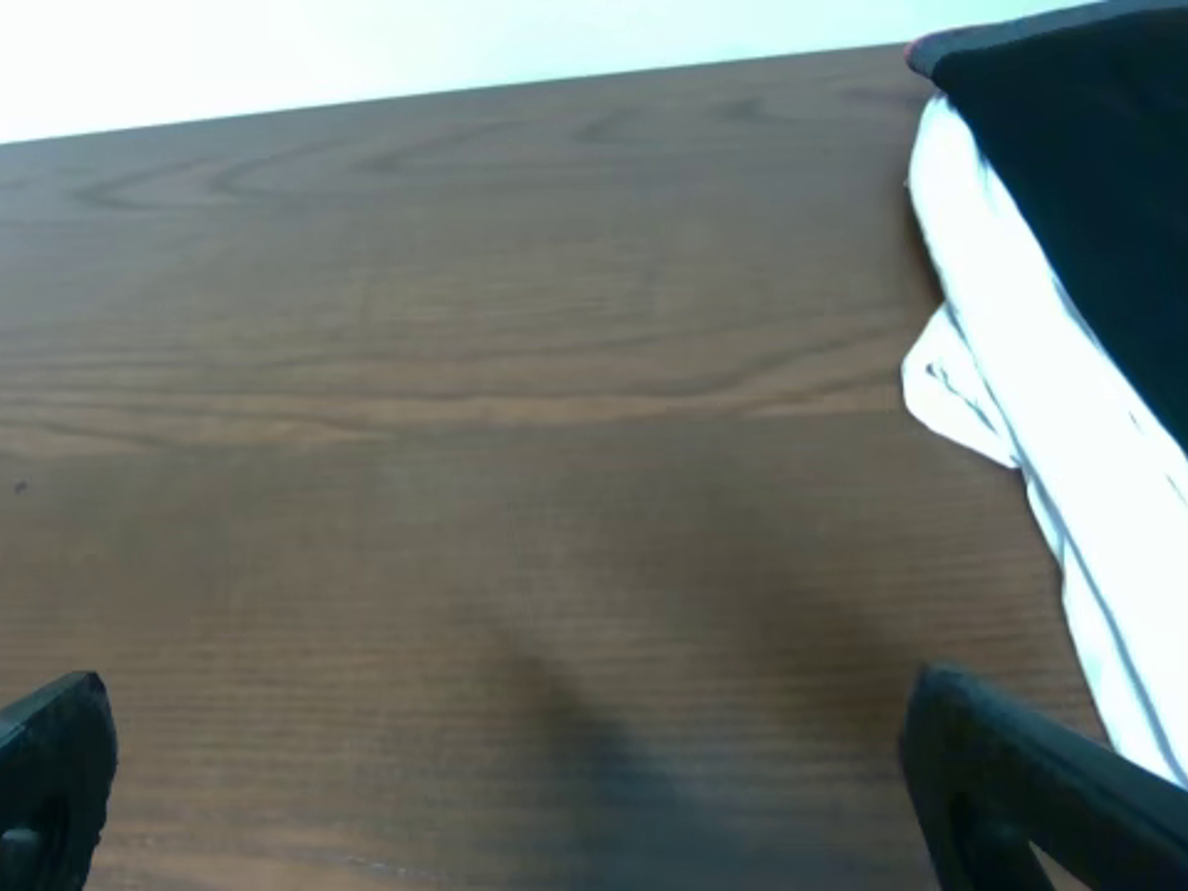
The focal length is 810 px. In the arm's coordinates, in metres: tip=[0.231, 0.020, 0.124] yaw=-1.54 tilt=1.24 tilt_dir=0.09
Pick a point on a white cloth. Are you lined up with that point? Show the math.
White cloth: pixel (1181, 595)
Where the gripper would land if lowered vertically: below the picture
Gap right in the picture ≈ 0.174 m
Gap up in the picture ≈ 0.089 m
Picture right, in the arm's axes = (cos(yaw), sin(yaw)) = (cos(-1.54), sin(-1.54)) = (0.031, -1.000)
Picture up, in the arm's axes = (-sin(yaw), cos(yaw)) = (1.000, 0.031)
Move = gap right × picture right + gap up × picture up = 0.174 × (0.031, -1.000) + 0.089 × (1.000, 0.031) = (0.094, -0.171) m
New position = tip + move = (0.231, 0.020) + (0.094, -0.171) = (0.325, -0.151) m
Distance to move = √(0.094² + (-0.171)²) = 0.195 m
Lined up (within 0.02 m)? 0.195 ≥ 0.02, so no
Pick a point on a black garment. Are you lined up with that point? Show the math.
Black garment: pixel (1132, 110)
Where the gripper would land if lowered vertically: below the picture
Gap right in the picture ≈ 0.269 m
Gap up in the picture ≈ 0.319 m
Picture right, in the arm's axes = (cos(yaw), sin(yaw)) = (cos(-1.54), sin(-1.54)) = (0.031, -1.000)
Picture up, in the arm's axes = (-sin(yaw), cos(yaw)) = (1.000, 0.031)
Move = gap right × picture right + gap up × picture up = 0.269 × (0.031, -1.000) + 0.319 × (1.000, 0.031) = (0.327, -0.259) m
New position = tip + move = (0.231, 0.020) + (0.327, -0.259) = (0.558, -0.239) m
Distance to move = √(0.327² + (-0.259)²) = 0.417 m
Lined up (within 0.02 m)? 0.417 ≥ 0.02, so no
